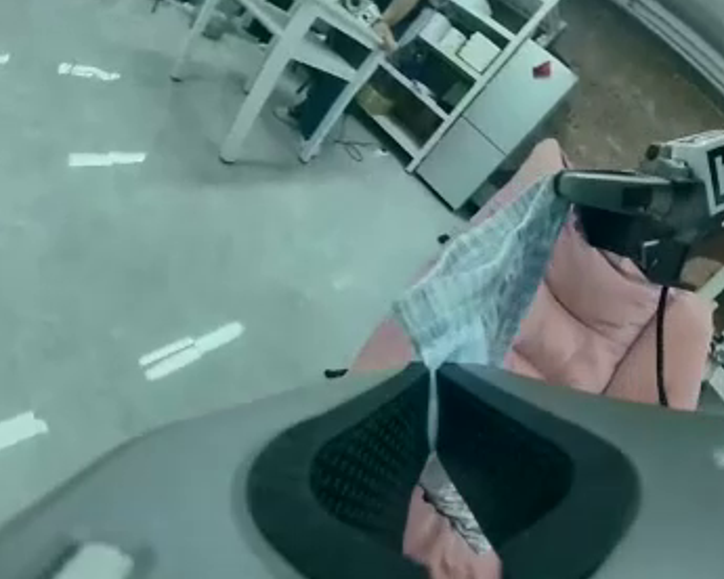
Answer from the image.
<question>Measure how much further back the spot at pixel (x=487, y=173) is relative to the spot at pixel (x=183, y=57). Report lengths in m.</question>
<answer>About 1.00 m</answer>
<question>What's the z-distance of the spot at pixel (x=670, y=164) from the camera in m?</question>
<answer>About 0.19 m</answer>
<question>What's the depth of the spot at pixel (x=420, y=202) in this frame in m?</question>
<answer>About 2.34 m</answer>
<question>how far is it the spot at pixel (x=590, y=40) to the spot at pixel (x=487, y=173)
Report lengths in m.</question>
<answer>About 1.73 m</answer>
